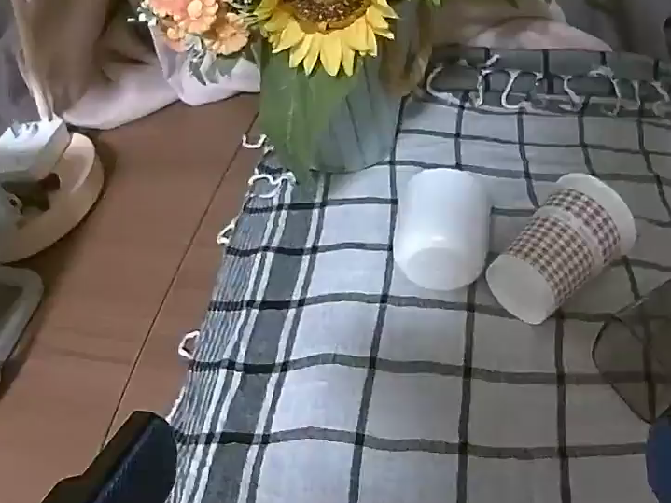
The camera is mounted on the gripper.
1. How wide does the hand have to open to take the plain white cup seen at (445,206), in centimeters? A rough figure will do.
The real-world width of the plain white cup seen at (445,206) is close to 6 centimeters.
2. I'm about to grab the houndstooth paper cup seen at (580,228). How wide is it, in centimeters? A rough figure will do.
The houndstooth paper cup seen at (580,228) is roughly 6 centimeters across.
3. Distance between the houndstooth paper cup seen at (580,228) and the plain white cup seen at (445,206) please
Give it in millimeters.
The actual distance between the houndstooth paper cup seen at (580,228) and the plain white cup seen at (445,206) is close to 92 millimeters.
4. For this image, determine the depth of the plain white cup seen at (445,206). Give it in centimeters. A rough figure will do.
From the viewpoint of this photo, the plain white cup seen at (445,206) is 38 centimeters away.
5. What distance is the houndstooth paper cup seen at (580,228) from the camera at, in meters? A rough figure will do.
The z-distance from the camera to the houndstooth paper cup seen at (580,228) is 0.37 meters.
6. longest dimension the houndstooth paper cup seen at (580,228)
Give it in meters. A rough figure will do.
The longest measurement of the houndstooth paper cup seen at (580,228) is around 0.11 meters.
